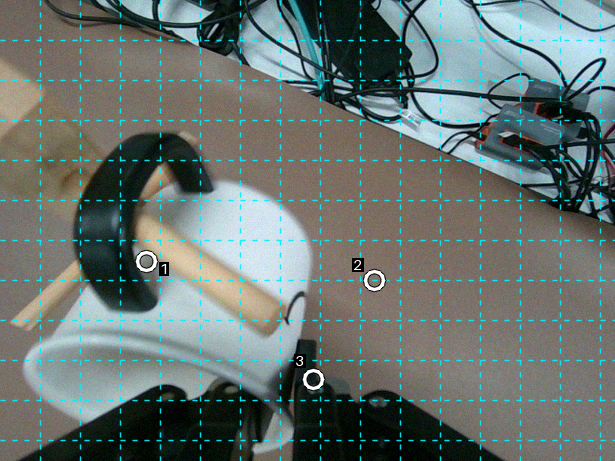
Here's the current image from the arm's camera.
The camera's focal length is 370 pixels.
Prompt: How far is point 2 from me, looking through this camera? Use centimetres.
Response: Point 2 lies at roughly 45.1 cm from the camera.

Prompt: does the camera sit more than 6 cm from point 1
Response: yes

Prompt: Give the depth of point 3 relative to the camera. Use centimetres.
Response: Point 3 has a depth from the camera of 12.8 cm.

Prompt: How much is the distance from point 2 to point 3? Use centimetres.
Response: The 3D distance between point 2 and point 3 comes to 33.1 cm.

